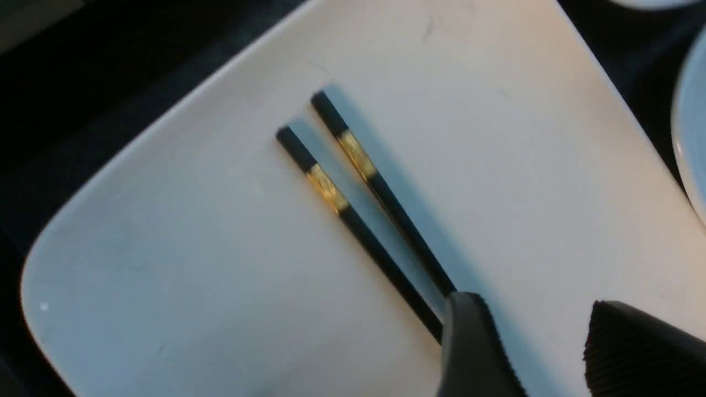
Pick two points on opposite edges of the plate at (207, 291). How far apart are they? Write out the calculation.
Physical span ≈ 24.3 cm
Edges: (73, 198), (685, 198)
Span in pixels = 685 − 73 = 612 px
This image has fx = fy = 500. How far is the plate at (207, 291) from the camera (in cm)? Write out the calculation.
Depth = focal length × physical span ÷ span in pixels = 500 × 24.3 ÷ 612 = 19.9 cm
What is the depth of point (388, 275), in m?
0.201
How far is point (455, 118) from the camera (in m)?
0.202
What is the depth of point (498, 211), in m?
0.207
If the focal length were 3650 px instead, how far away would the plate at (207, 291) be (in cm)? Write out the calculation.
Depth = focal length × physical span ÷ span in pixels = 3650 × 24.3 ÷ 612 = 144.9 cm
